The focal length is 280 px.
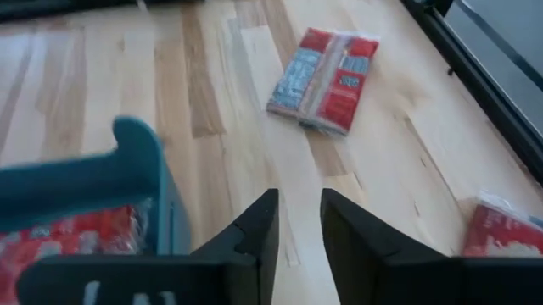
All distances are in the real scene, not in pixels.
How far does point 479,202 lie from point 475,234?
0.038m

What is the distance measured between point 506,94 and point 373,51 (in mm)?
169

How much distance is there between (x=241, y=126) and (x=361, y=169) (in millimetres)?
148

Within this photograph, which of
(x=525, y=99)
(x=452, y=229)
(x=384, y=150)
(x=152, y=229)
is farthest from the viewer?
(x=525, y=99)

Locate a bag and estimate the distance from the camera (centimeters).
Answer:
(323, 76), 36.3 centimeters

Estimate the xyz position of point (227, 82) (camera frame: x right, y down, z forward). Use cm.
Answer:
(-6.3, -9.7, 37.2)

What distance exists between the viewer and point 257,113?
0.345 meters

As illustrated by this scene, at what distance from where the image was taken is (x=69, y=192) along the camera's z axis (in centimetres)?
25.0

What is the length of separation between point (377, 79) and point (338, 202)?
1.068 feet

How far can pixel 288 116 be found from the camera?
342mm

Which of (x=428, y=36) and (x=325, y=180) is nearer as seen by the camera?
(x=325, y=180)

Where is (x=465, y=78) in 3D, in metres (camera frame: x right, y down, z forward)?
(0.254, -0.102, 0.366)

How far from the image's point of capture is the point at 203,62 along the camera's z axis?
392 millimetres

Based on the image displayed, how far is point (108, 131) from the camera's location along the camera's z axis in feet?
1.099

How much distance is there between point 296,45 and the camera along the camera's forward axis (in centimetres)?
40.8

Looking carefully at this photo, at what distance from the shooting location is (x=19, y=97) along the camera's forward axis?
365mm

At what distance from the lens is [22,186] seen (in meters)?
0.234

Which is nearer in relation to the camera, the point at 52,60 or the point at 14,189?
the point at 14,189
